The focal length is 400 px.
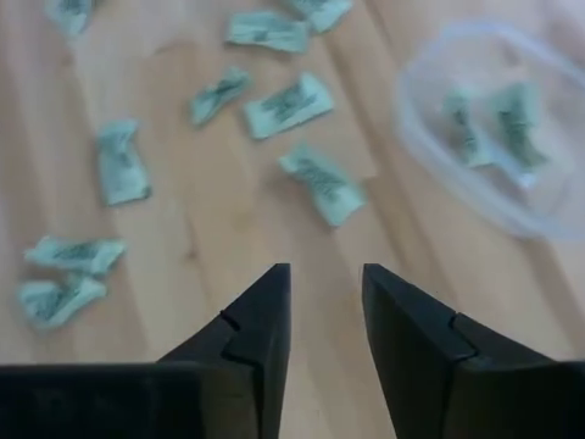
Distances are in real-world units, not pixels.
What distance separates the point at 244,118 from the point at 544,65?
222mm

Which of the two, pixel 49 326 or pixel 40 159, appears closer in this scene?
pixel 49 326

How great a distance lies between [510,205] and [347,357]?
147 millimetres

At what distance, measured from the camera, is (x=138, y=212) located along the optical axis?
26.6cm

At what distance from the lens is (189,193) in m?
0.268

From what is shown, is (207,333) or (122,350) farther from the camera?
(122,350)

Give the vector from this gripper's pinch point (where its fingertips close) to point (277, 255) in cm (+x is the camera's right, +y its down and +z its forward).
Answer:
(-2.2, 0.5, 14.9)

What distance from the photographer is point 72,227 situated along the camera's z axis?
0.264 m

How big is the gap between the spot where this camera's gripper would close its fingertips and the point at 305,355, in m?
0.150

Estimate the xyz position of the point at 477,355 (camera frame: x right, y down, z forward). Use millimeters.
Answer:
(29, 21, 61)

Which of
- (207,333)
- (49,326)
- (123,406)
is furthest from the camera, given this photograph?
(49,326)

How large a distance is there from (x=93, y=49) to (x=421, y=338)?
317mm

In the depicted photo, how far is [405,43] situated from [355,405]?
252 mm

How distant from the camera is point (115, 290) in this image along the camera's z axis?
25.5 centimetres

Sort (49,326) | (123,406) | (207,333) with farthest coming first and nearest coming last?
1. (49,326)
2. (207,333)
3. (123,406)

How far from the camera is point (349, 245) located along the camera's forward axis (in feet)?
0.850

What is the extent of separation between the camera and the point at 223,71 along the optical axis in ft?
0.945

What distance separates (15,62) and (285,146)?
0.694ft

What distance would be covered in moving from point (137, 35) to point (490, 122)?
10.39 inches

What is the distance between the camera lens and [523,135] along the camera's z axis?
0.848 ft

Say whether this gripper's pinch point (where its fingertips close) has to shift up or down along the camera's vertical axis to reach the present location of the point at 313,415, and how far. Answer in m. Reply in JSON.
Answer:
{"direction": "down", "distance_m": 0.099}

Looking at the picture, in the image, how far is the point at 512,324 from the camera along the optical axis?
24.6 cm

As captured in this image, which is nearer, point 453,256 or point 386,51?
point 453,256

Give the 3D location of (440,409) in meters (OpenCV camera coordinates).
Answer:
(0.024, 0.031, 0.065)

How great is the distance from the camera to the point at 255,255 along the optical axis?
0.259 metres

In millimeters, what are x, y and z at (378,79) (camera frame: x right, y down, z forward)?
(62, -101, 285)

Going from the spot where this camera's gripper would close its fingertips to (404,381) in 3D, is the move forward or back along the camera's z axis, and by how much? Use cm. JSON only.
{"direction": "back", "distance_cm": 2.9}
